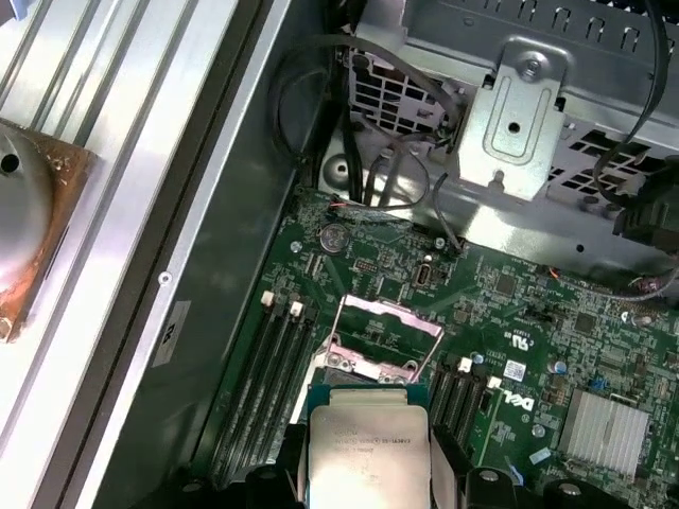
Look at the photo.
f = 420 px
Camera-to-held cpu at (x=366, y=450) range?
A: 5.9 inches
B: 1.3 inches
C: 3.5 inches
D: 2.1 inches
A
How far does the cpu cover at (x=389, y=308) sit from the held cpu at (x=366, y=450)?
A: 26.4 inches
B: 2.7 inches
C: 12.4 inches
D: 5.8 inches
D
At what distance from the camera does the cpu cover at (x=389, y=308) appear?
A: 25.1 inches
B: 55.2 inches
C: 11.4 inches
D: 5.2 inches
C
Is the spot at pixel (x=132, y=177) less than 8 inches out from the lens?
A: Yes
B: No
B
